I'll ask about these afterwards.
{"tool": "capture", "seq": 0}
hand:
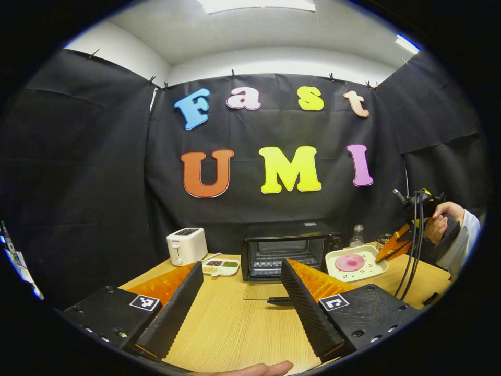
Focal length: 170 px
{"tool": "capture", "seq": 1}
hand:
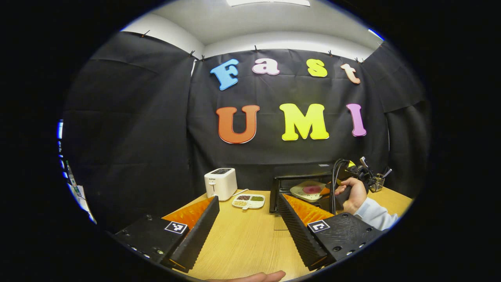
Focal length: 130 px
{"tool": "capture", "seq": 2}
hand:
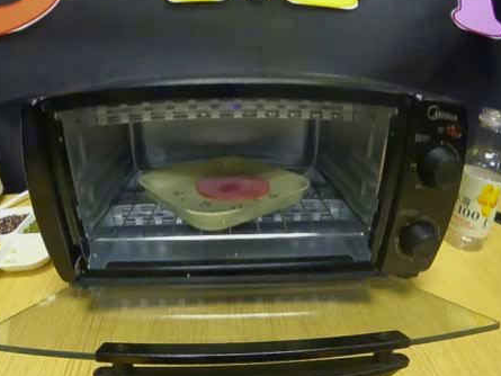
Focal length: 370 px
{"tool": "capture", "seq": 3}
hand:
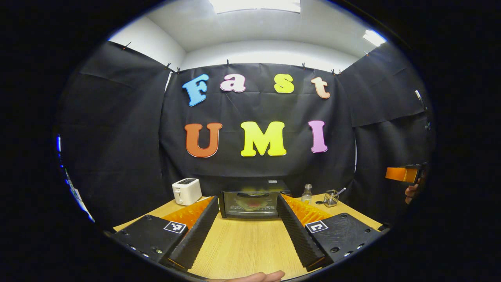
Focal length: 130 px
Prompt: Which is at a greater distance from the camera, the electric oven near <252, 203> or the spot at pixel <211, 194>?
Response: the spot at pixel <211, 194>

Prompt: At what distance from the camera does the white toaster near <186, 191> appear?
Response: ~604 millimetres

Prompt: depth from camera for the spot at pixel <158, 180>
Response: ~772 millimetres

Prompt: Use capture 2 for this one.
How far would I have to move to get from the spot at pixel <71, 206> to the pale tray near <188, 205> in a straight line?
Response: ~99 millimetres

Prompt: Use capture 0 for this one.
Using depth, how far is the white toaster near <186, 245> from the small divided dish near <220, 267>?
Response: ~165 millimetres

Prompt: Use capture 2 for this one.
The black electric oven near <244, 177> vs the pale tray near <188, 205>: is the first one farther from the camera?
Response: yes

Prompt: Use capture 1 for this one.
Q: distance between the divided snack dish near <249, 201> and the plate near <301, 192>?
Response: ~247 millimetres

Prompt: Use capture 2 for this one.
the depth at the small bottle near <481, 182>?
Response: ~324 millimetres

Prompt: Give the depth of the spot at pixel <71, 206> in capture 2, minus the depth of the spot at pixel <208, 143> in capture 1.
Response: -600 millimetres

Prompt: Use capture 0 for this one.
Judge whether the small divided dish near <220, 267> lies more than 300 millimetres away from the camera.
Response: yes

